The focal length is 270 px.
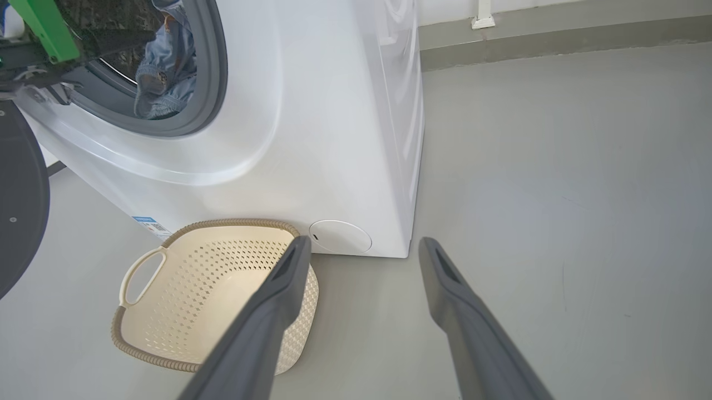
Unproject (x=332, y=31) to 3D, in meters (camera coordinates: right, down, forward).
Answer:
(-0.018, -0.133, 0.212)

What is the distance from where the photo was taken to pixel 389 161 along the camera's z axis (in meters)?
0.308

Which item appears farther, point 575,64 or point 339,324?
point 575,64

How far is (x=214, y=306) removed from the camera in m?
0.511

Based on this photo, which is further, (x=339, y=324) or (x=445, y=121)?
(x=445, y=121)

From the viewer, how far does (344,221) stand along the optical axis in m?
0.402

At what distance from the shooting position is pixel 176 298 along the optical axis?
0.468 meters

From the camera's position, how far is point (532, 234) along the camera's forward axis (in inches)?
17.18

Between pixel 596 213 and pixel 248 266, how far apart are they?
2.020 feet

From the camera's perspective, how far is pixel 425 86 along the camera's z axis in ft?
2.860

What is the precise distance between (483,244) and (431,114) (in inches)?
17.12

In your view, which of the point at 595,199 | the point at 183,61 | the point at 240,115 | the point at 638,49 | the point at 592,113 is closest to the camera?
the point at 240,115

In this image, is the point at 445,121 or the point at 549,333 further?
the point at 445,121

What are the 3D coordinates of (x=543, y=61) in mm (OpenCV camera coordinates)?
(566, -418, 803)

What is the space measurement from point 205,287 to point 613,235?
69.6cm

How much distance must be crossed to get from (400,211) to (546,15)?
91.6 cm

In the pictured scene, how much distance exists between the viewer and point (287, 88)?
0.259m

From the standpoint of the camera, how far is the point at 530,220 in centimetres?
45.3

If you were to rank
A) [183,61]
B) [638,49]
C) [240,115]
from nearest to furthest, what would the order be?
[240,115] < [183,61] < [638,49]

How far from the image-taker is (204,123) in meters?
0.339

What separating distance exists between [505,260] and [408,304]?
0.543ft

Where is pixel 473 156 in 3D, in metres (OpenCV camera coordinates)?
(0.257, -0.094, 0.595)

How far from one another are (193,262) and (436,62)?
0.861 m
